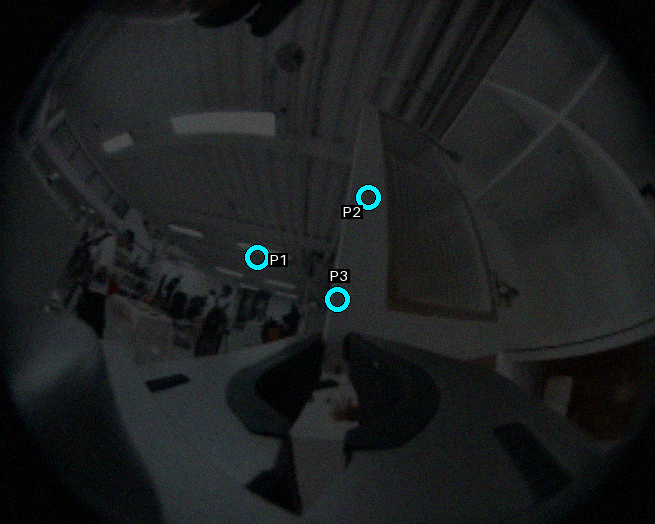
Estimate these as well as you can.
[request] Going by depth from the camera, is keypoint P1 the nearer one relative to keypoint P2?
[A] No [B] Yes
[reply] A
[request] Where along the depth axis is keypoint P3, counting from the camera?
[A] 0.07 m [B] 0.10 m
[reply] B
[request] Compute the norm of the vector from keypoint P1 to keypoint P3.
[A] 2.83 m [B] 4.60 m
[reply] B
